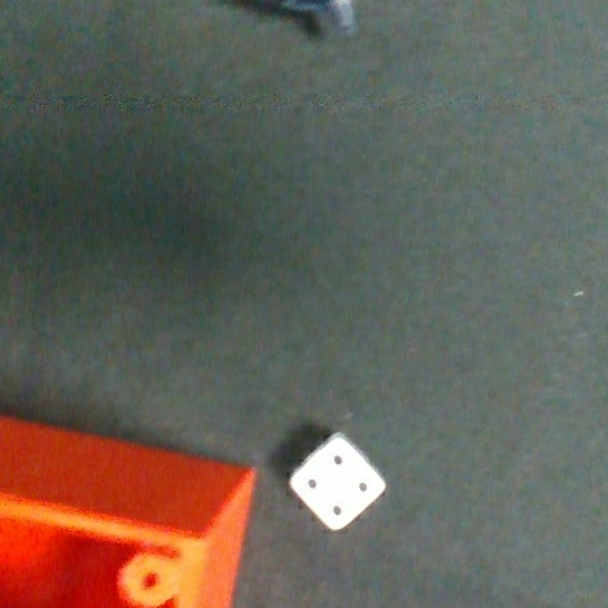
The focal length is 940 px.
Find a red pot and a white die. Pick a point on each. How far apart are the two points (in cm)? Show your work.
Red pot: at (30, 567), depth ≈ 23.3 cm
White die: at (338, 483), depth ≈ 21.7 cm
Difference across the image ≈ 7.9 cm
Depth difference = 23.3 - 21.7 = 1.6 cm
Distance = √(difference across the image² + depth difference²) = √(7.9² + 1.6²) = 8.1 cm
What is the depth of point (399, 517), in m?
0.23
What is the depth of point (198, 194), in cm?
23.3
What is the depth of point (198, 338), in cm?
23.3
